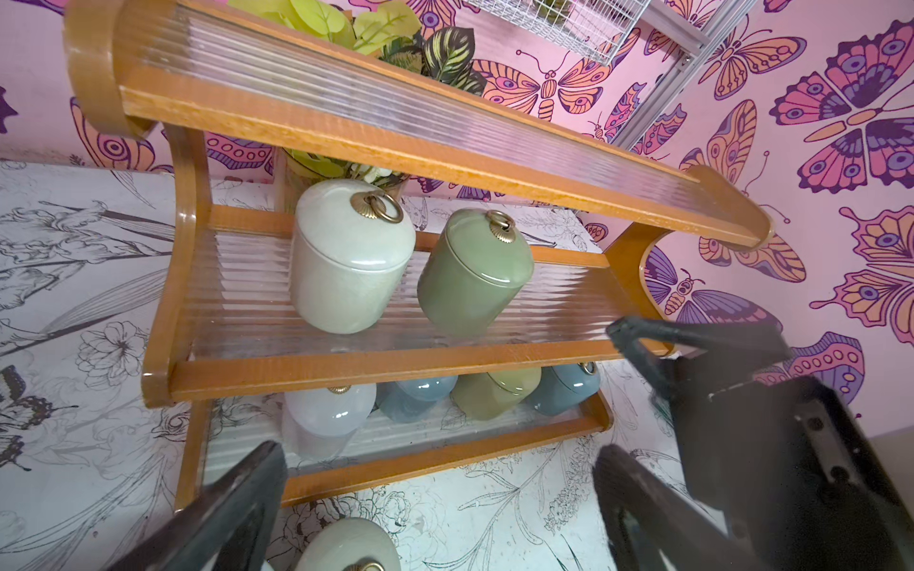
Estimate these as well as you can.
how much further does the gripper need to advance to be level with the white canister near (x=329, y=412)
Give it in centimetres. 11.9 centimetres.
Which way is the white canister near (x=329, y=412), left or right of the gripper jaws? Left.
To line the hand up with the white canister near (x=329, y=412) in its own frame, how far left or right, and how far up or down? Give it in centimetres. Left by 8.9 centimetres, then down by 11.3 centimetres.
